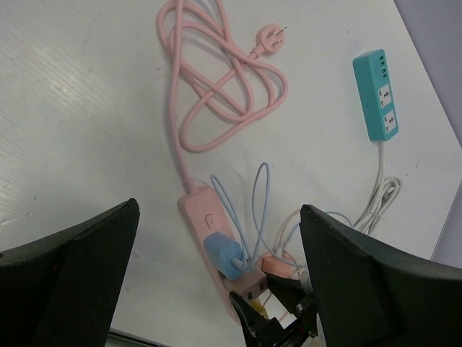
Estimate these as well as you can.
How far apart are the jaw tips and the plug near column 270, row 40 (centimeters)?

30.5 centimeters

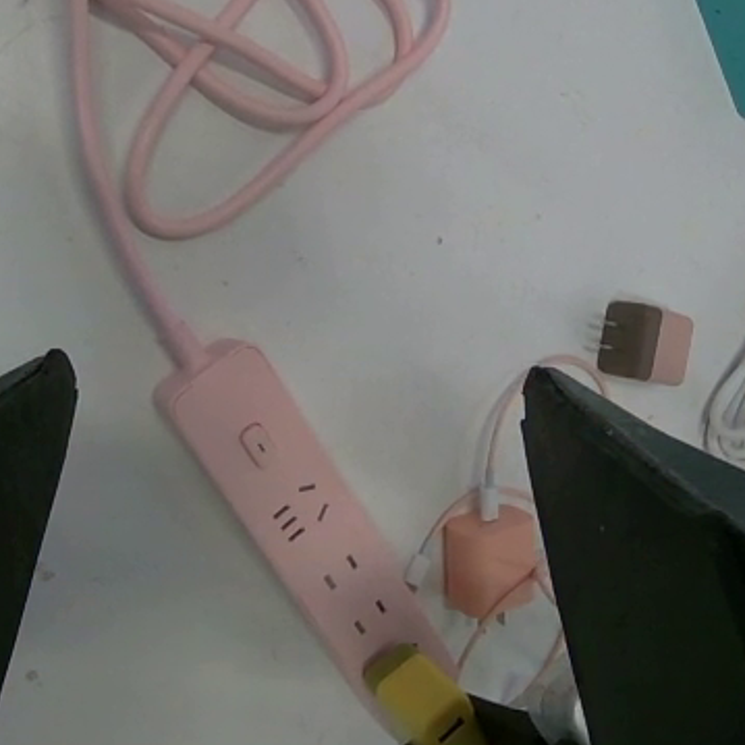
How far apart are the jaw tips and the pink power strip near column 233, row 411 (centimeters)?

17.1 centimeters

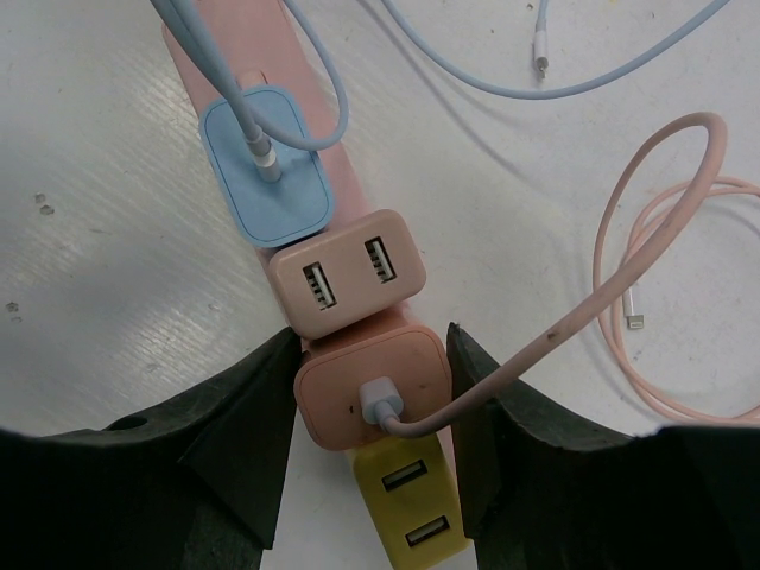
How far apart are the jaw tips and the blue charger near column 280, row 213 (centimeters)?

5.0 centimeters

